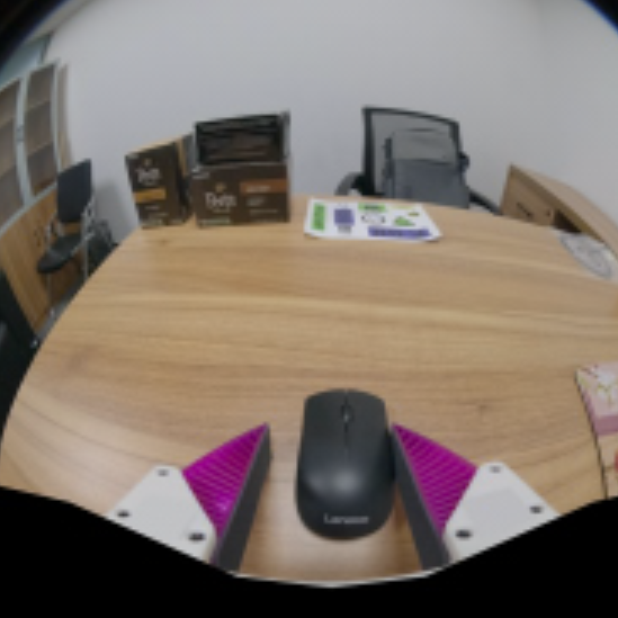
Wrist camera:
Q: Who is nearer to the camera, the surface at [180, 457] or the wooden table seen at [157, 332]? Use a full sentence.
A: Of the surface at [180, 457] and the wooden table seen at [157, 332], the shallower in depth is the surface at [180, 457].
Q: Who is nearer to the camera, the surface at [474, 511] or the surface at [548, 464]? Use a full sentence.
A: Of the surface at [474, 511] and the surface at [548, 464], the shallower in depth is the surface at [474, 511].
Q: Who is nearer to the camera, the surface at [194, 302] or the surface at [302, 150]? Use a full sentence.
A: Of the surface at [194, 302] and the surface at [302, 150], the shallower in depth is the surface at [194, 302].
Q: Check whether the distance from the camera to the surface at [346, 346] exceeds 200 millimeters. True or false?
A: True.
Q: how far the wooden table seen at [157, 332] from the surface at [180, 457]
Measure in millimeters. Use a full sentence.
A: The distance separating the wooden table seen at [157, 332] and the surface at [180, 457] is roughly 140 millimeters.
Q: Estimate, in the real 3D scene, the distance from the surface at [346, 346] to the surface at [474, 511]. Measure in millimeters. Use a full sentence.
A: The 3D distance between the surface at [346, 346] and the surface at [474, 511] comes to 194 millimeters.
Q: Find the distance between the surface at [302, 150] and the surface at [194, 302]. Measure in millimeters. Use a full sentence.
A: distance from the surface at [302, 150] to the surface at [194, 302] is roughly 1414 millimeters
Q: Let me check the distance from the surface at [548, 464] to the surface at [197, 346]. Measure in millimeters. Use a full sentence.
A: The surface at [548, 464] and the surface at [197, 346] are 329 millimeters apart.
